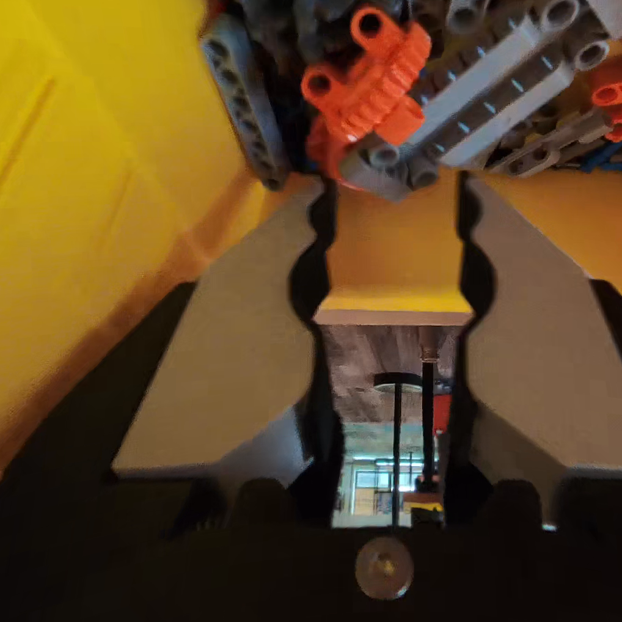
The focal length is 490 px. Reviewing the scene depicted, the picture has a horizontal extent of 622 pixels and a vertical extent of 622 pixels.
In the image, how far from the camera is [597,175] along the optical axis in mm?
143

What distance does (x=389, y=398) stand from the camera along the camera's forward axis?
3.650 meters

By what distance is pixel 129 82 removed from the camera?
0.086 meters

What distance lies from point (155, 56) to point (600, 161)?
12.7cm

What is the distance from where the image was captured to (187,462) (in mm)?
72

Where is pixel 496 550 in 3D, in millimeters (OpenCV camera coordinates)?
(20, 24, 54)

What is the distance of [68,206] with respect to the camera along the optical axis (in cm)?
8.1

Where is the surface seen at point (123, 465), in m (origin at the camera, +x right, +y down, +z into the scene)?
(-0.023, 0.018, 0.074)

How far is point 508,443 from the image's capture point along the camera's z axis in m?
0.067

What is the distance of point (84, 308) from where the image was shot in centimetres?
8.9

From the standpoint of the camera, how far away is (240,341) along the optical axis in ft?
0.285

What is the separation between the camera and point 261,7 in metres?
0.097

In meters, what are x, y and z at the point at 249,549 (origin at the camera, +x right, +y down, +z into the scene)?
(-0.005, 0.024, 0.059)
